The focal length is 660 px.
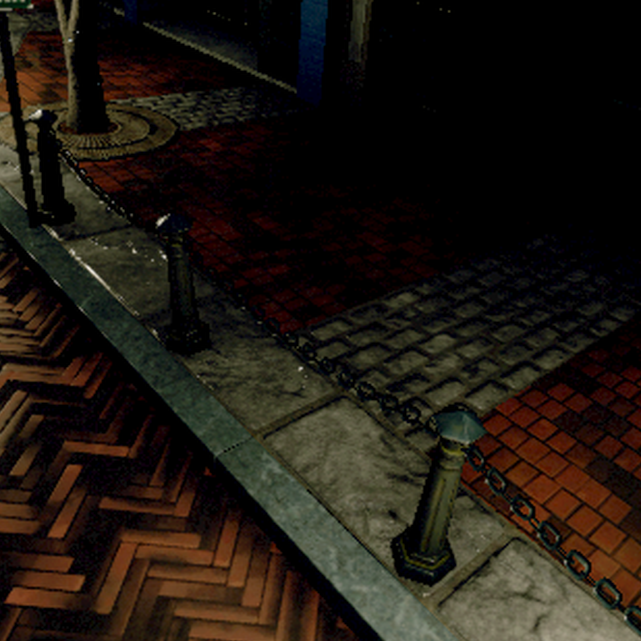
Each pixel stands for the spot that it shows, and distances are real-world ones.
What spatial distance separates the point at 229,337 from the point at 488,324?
181cm

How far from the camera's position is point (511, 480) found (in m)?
3.47

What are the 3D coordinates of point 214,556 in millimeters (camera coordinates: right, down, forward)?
(-470, 1081, 3140)

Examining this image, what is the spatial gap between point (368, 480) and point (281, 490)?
1.46 feet

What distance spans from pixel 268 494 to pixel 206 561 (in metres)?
0.40

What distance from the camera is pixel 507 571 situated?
9.80 feet

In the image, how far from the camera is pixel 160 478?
3.50m

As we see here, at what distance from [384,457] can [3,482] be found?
1900 millimetres

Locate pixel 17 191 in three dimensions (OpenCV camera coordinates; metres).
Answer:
(-2.54, -1.10, 5.80)

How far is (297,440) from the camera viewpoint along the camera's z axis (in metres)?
3.58

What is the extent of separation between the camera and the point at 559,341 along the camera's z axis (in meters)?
4.53

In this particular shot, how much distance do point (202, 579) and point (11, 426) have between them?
146 cm

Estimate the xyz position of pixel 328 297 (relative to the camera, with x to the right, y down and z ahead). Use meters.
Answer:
(0.08, -0.17, 4.81)

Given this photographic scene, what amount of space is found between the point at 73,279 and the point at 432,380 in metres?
2.56

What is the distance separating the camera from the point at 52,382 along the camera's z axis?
159 inches

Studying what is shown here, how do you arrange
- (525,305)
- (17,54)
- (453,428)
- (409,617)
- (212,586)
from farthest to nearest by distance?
(17,54) → (525,305) → (212,586) → (409,617) → (453,428)

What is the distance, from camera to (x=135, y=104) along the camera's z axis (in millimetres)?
8021

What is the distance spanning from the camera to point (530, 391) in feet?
13.4

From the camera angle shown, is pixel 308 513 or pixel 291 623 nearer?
pixel 291 623

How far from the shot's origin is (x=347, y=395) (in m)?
3.91

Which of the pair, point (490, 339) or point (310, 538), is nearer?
point (310, 538)

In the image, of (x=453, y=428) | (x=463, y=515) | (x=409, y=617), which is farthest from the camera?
(x=463, y=515)

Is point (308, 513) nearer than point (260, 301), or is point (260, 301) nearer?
point (308, 513)
